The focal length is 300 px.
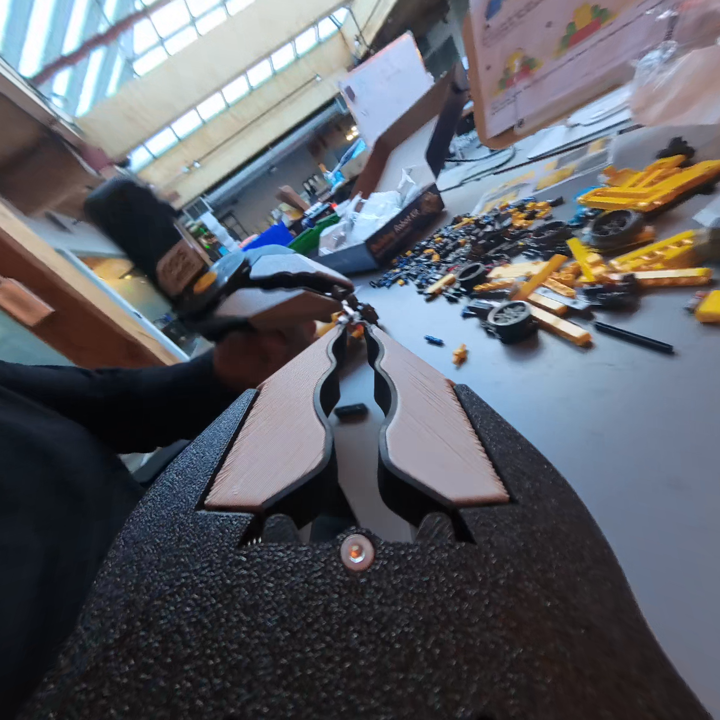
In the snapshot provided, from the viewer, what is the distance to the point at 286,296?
187mm

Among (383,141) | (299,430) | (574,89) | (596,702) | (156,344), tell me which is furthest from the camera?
(156,344)

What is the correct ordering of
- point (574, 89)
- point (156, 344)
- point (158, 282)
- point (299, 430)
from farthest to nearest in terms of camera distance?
point (156, 344) → point (574, 89) → point (158, 282) → point (299, 430)

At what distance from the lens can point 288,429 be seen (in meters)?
0.08

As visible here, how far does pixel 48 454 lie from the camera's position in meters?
0.27

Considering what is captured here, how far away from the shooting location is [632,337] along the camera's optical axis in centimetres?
18.4

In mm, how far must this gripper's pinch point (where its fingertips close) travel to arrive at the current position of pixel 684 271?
215

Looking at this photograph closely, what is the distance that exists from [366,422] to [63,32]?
23.980 ft

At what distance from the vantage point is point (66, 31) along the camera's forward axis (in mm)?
4216

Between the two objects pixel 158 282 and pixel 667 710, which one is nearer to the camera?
pixel 667 710

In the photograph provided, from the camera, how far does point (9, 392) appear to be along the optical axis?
0.971ft

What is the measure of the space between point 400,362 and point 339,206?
178.3 centimetres

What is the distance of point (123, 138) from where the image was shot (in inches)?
170.44

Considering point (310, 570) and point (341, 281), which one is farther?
point (341, 281)

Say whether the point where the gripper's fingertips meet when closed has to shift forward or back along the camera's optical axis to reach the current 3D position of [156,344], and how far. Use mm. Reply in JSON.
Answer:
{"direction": "forward", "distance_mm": 974}

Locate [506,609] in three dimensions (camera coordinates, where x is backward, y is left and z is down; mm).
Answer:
(-45, -22, 37)

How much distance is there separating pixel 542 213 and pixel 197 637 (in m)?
0.47

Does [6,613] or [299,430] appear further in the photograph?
[6,613]

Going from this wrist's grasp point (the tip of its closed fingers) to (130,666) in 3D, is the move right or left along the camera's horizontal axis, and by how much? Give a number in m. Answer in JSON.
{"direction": "left", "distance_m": 0.030}

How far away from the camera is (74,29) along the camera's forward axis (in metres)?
4.22

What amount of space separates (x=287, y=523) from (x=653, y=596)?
0.460ft

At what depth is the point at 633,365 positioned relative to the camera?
17.4cm

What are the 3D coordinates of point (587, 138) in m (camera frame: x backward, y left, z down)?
(-0.487, -0.367, -0.356)

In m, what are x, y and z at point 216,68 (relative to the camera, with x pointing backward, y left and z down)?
(-4.462, 2.113, -4.302)

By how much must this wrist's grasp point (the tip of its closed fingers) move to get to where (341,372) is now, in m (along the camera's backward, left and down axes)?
(-0.215, 0.022, 0.030)

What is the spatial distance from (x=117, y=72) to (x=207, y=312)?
6.94 m

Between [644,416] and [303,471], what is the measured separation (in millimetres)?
177
